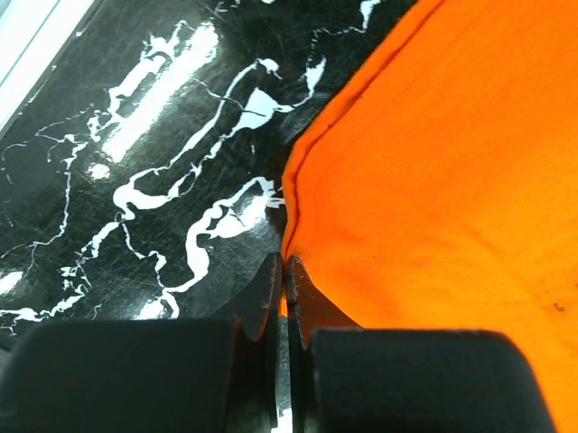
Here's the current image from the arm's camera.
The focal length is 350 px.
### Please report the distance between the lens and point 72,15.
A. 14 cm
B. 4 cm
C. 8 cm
A

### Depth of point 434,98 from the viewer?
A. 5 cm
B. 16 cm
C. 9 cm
B

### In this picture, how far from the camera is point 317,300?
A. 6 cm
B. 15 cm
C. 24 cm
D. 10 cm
D

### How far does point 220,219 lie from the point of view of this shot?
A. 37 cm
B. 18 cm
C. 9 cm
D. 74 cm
B

